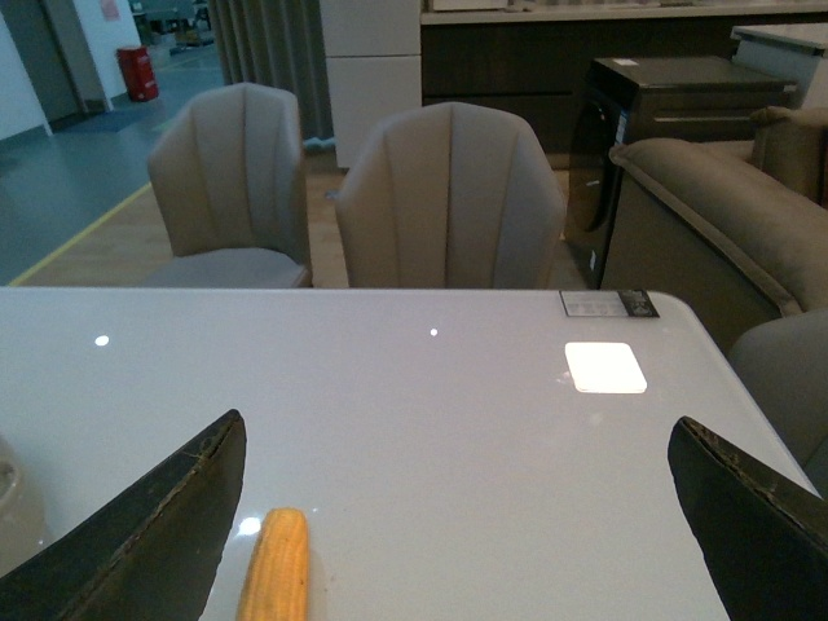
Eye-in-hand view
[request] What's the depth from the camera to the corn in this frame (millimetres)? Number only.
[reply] 378
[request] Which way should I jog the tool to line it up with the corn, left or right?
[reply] left
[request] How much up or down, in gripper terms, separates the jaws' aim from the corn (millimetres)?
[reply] 281 down
